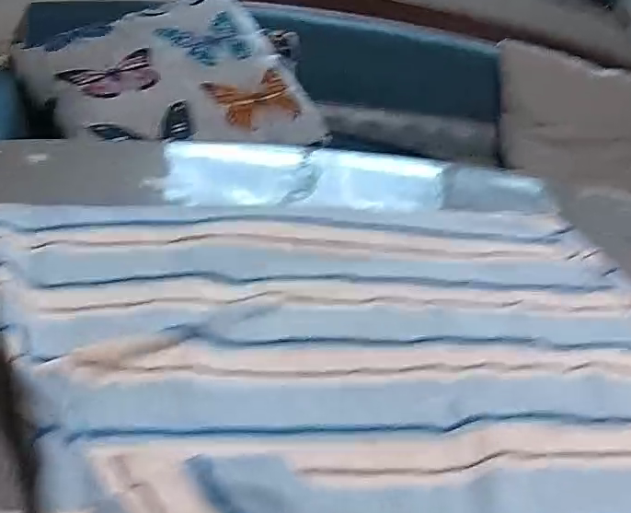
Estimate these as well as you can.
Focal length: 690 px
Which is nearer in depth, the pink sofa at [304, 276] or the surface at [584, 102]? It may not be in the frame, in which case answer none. none
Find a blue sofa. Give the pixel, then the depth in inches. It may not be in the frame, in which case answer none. [400, 63], 77.9 inches
